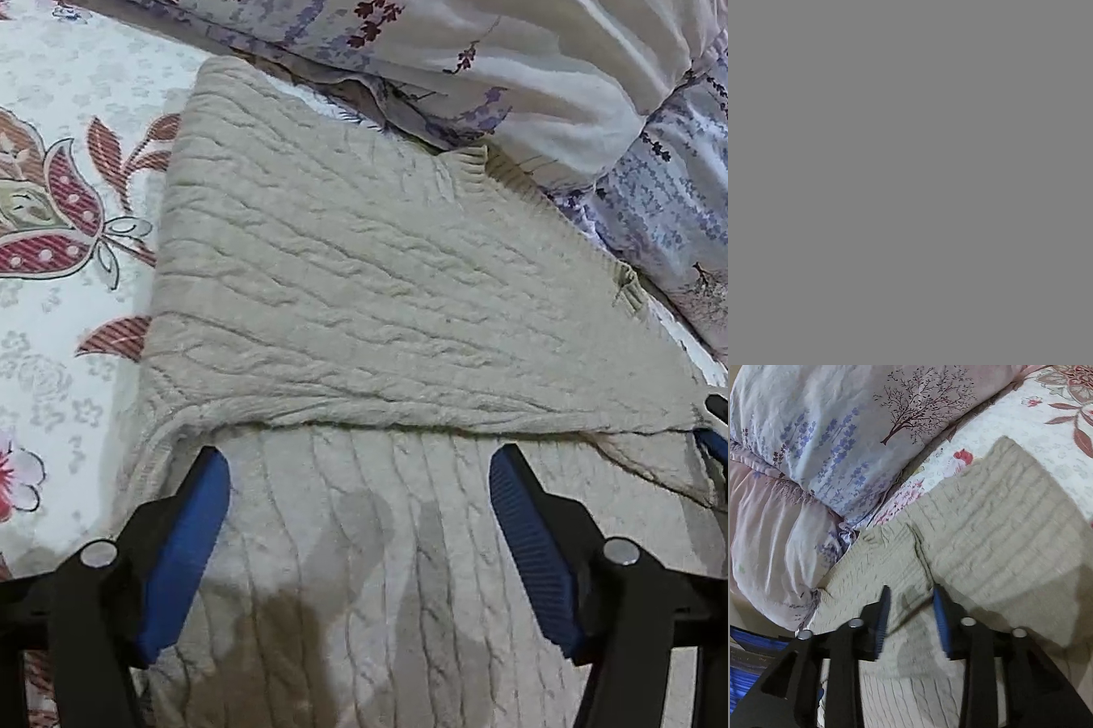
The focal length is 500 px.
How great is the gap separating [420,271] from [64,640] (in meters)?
0.189

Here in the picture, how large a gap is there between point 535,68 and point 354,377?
212 mm

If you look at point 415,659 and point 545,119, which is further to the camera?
point 545,119

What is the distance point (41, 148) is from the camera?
0.133 meters

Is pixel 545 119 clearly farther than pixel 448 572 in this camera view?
Yes

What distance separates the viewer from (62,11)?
161 mm

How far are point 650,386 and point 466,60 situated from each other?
24.5 cm

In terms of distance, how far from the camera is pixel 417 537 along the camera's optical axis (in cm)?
14.9

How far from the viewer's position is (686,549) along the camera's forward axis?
10.26 inches

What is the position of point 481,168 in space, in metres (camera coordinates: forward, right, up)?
(0.280, 0.072, 0.119)

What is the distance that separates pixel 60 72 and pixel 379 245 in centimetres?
15.7

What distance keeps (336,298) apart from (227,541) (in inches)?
3.57

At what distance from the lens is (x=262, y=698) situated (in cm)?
10.0

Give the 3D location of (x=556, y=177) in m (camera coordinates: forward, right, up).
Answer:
(0.301, 0.131, 0.125)

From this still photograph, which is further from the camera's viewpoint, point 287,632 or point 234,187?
point 234,187

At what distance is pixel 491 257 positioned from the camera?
25.6 centimetres

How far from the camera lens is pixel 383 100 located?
26.0cm

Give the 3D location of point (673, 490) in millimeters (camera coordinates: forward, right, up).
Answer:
(279, 207, -88)

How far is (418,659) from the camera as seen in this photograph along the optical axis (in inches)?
5.04

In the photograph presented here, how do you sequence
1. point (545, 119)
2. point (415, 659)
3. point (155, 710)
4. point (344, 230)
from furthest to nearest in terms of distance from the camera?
1. point (545, 119)
2. point (344, 230)
3. point (415, 659)
4. point (155, 710)

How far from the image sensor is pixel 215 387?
0.126 meters

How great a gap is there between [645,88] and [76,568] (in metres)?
0.397

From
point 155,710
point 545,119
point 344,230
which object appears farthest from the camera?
point 545,119
